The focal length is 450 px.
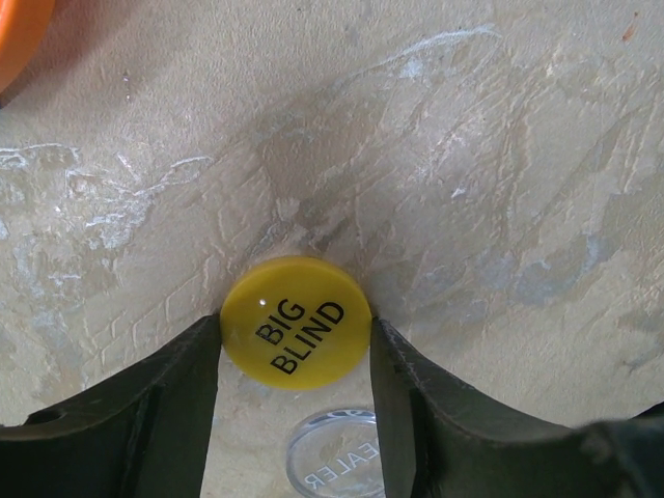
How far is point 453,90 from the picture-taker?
12.2 centimetres

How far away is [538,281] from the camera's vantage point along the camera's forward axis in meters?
0.15

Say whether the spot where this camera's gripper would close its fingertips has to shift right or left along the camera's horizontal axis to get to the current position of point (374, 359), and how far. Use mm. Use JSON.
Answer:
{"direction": "right", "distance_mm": 24}

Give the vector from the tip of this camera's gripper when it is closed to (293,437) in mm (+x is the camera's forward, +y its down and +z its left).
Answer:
(25, 48, 3)

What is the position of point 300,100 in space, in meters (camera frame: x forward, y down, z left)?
(0.120, -0.040, 0.009)

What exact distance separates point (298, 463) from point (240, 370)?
51mm

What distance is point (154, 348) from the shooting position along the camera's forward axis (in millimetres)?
152

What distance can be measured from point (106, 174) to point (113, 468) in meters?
0.09

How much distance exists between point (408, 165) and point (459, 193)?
1.8 cm

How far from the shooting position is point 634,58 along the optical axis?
0.396 ft

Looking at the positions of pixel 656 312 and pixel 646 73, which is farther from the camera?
pixel 656 312

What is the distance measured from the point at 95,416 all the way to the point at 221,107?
0.08m

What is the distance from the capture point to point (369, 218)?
13.6 centimetres

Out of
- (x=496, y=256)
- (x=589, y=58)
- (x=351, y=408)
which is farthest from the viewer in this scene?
(x=351, y=408)

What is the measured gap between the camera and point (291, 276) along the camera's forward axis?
0.444ft

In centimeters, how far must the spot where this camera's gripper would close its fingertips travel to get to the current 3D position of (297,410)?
4.0

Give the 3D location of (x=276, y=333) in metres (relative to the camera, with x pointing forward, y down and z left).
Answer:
(0.142, 0.027, 0.018)

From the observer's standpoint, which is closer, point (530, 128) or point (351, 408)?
point (530, 128)

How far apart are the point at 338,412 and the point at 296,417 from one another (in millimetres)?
16

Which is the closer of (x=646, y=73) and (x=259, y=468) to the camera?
(x=646, y=73)

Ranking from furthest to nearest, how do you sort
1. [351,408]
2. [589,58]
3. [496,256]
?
1. [351,408]
2. [496,256]
3. [589,58]

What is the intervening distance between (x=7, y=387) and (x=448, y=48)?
184mm

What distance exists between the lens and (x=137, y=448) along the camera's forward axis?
2.72 inches

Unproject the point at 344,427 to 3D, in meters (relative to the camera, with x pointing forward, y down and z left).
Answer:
(0.171, 0.069, -0.005)

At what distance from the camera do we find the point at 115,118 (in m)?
0.12

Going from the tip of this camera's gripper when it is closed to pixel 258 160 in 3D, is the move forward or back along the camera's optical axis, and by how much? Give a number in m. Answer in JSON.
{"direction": "back", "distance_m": 0.021}

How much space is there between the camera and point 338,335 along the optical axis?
0.472 feet
